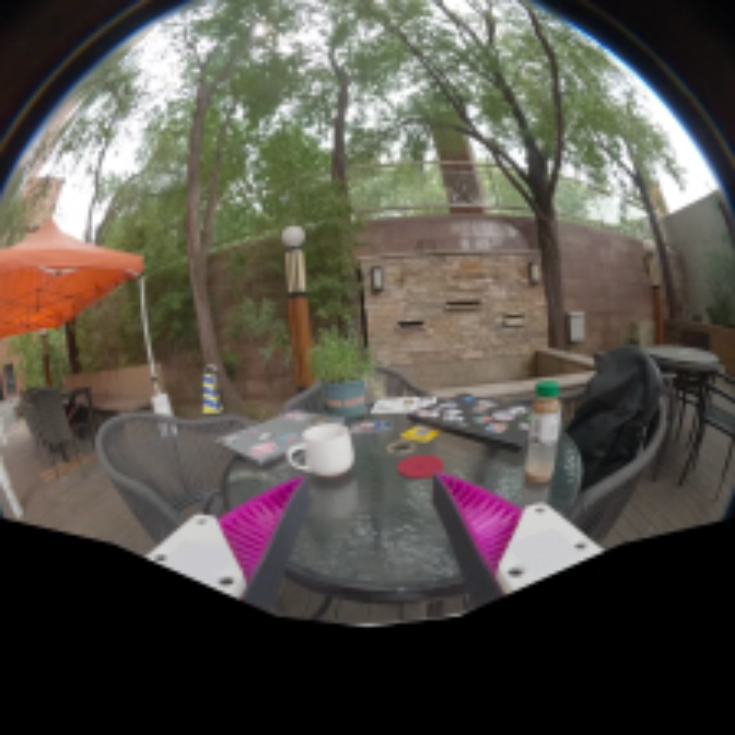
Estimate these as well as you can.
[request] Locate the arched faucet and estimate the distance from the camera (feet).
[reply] I can't find the arched faucet in this picture.
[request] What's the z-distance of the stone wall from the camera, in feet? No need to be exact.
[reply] 11 ft or so.
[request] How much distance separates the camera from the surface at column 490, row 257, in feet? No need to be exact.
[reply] That's 11 ft.
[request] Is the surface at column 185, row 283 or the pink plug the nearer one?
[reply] I don't see a pink plug.
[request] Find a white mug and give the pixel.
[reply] column 323, row 451
